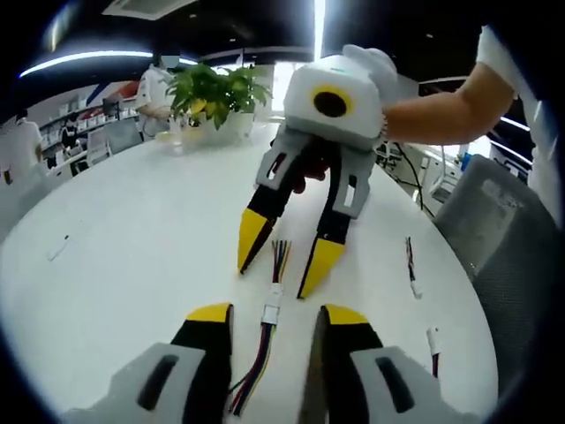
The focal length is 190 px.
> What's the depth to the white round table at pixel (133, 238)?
6.7 inches
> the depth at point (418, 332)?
3.9 inches
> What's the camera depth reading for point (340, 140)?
5.4 inches
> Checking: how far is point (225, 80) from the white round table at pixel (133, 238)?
21.4 inches
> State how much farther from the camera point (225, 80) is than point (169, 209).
9.0 inches
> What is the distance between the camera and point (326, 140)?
5.8 inches
